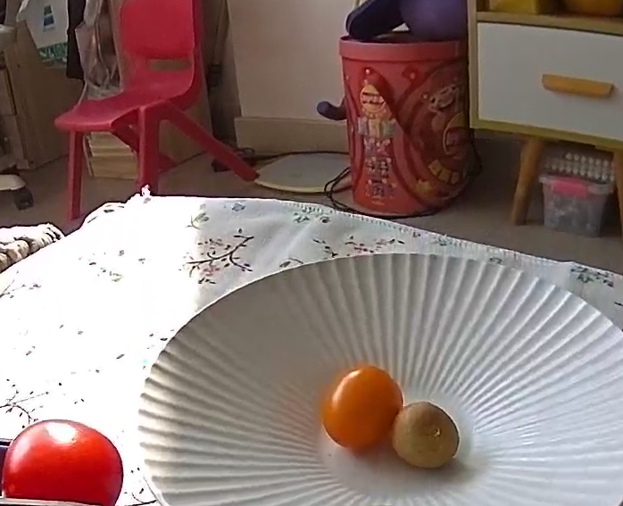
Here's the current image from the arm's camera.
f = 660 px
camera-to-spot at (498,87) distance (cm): 109
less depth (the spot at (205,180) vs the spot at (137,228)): spot at (137,228)
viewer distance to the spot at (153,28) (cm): 143
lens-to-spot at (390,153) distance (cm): 125
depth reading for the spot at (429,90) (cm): 119
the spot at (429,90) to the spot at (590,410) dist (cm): 102
